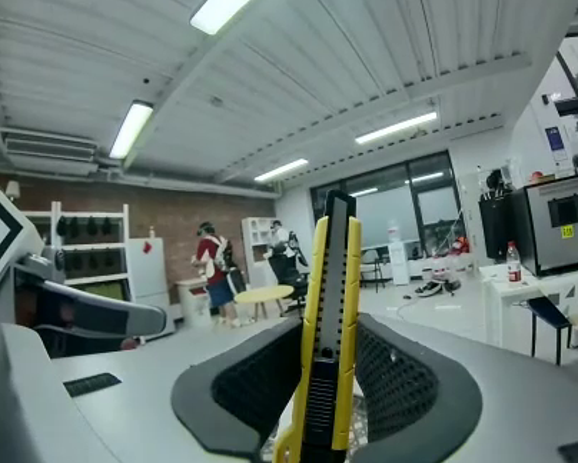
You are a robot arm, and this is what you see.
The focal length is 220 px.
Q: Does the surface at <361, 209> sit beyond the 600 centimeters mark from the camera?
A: No
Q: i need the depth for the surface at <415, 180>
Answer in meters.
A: 3.925 meters
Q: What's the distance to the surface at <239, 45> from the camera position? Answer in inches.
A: 60.5 inches
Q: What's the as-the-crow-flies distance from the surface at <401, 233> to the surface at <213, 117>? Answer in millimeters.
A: 4058 millimeters
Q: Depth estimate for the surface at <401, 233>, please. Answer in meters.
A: 4.194 meters
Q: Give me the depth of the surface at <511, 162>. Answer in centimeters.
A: 238.6 centimeters
